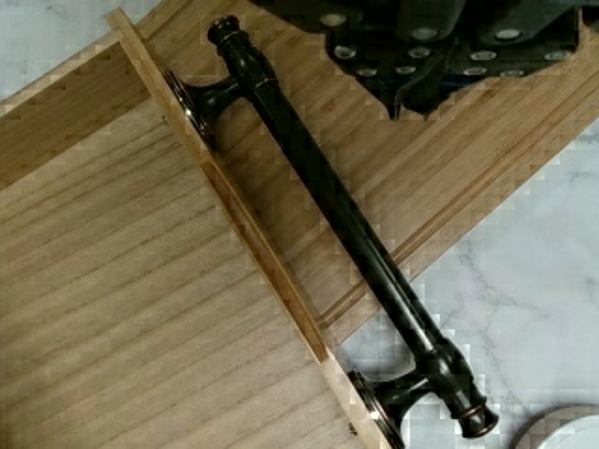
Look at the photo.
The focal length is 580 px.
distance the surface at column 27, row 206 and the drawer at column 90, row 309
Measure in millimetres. 95 millimetres
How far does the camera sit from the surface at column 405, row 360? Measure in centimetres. 41.1 centimetres
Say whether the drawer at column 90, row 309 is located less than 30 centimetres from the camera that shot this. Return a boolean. False
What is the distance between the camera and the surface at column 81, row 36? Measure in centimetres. 46.5 centimetres
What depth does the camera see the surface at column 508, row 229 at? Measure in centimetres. 41.6 centimetres
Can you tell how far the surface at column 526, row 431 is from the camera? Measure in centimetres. 39.6 centimetres
